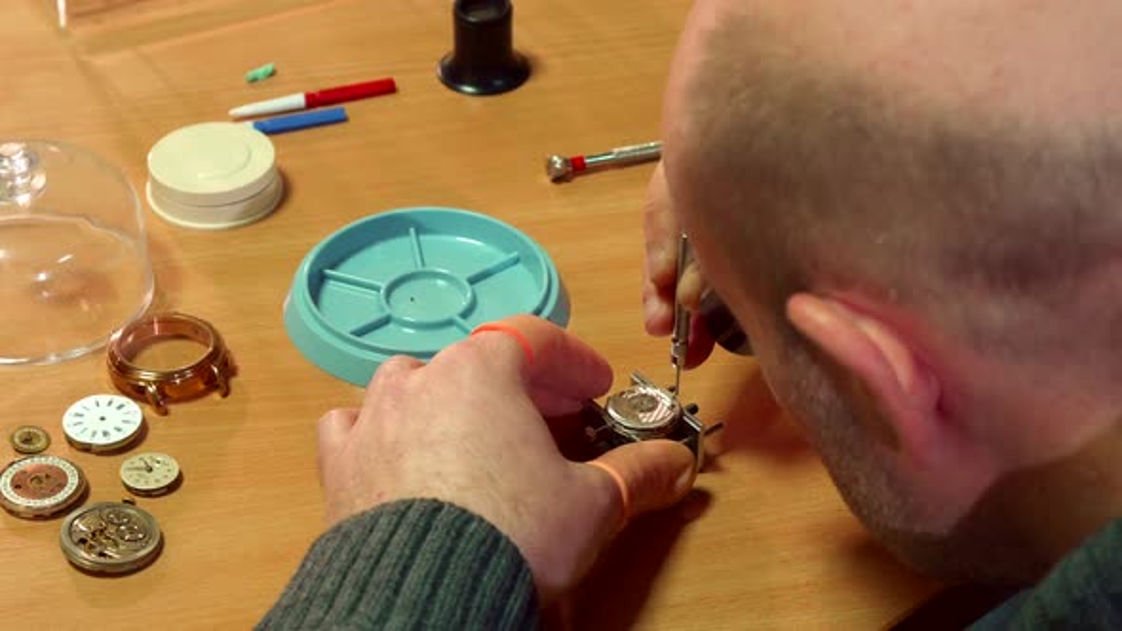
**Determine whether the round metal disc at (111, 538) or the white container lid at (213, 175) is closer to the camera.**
the round metal disc

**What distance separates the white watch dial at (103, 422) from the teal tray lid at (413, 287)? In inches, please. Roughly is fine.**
roughly 6 in

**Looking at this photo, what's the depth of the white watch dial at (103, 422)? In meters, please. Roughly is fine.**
roughly 0.76 m

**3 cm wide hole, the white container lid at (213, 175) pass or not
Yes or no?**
no

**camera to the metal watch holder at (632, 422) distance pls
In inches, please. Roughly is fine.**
roughly 29 in

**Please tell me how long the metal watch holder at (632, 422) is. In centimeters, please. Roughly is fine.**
roughly 6 cm

